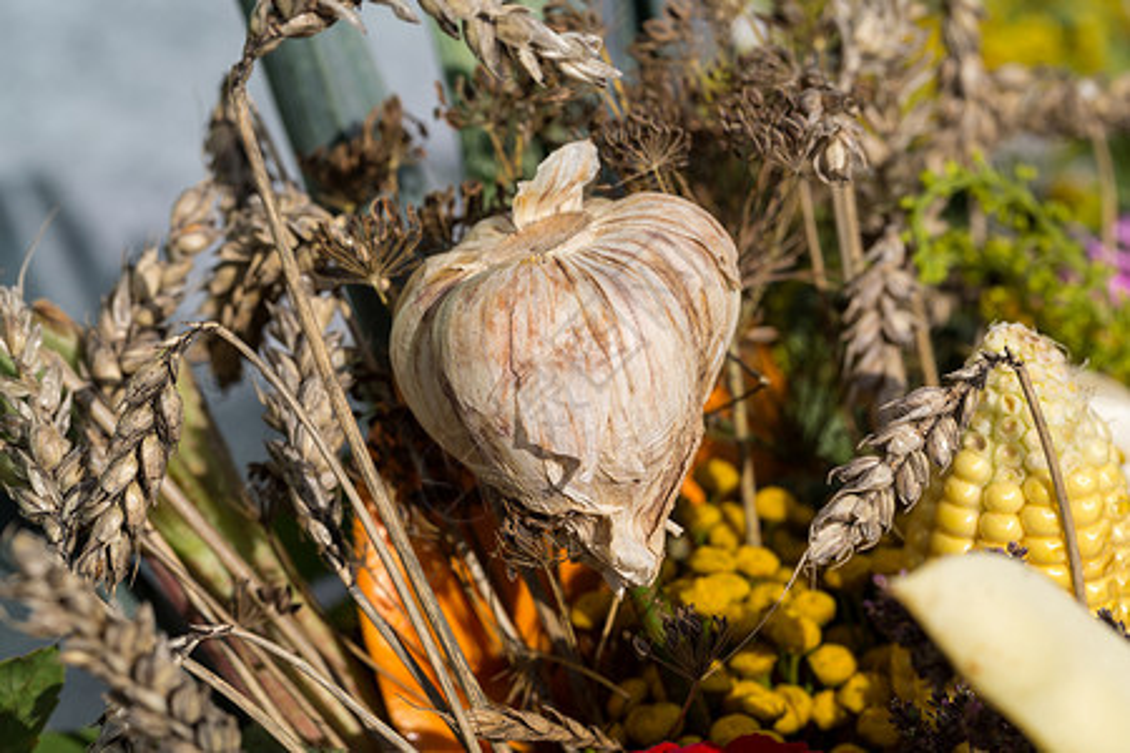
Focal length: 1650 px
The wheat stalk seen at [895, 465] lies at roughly 0.28m from the camera.
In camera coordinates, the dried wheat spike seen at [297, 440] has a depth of 0.31m.
